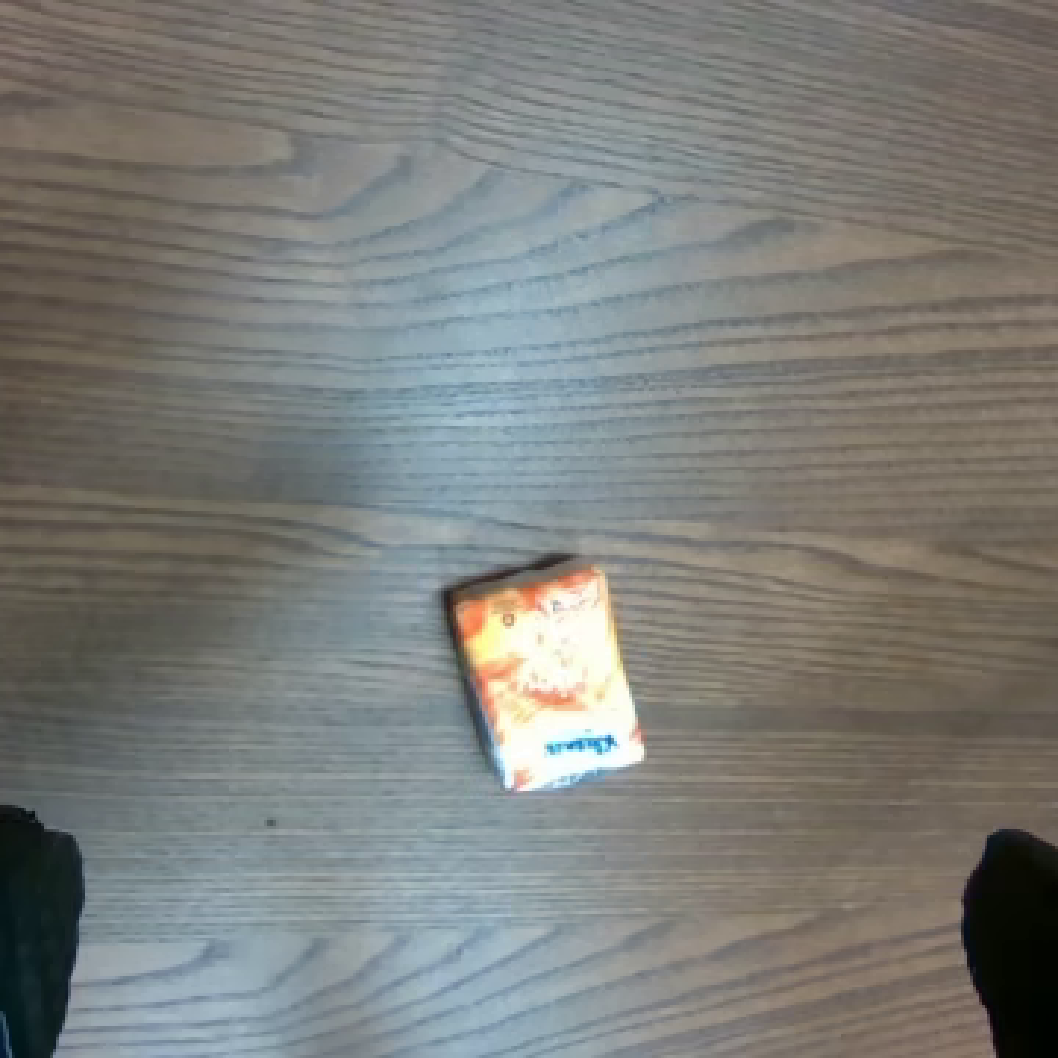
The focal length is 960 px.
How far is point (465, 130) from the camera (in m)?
0.324
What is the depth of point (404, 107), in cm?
31.8
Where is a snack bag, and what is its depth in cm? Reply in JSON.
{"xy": [533, 618], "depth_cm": 32.5}
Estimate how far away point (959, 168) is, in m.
0.373
